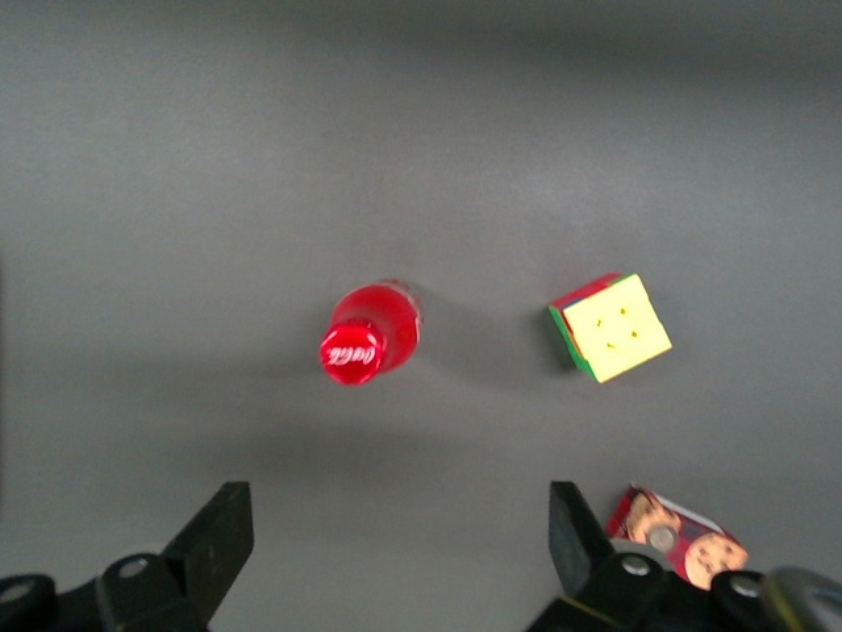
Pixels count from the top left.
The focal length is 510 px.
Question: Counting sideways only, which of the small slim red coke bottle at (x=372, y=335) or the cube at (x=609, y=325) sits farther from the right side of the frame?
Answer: the small slim red coke bottle

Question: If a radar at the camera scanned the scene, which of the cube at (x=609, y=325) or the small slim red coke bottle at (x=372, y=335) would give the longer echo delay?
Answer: the cube

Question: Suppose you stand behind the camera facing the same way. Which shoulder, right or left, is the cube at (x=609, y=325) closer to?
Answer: right

